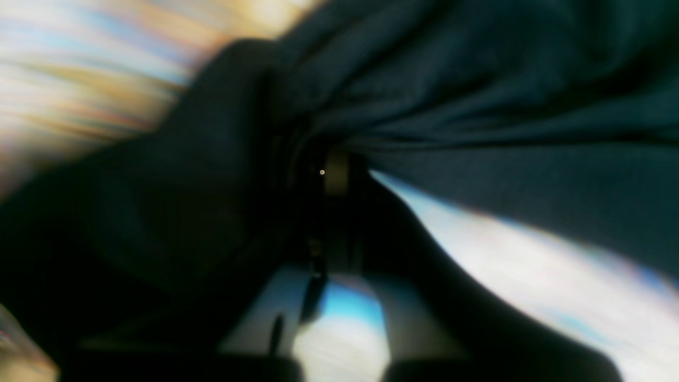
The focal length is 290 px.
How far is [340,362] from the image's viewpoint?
0.111 m
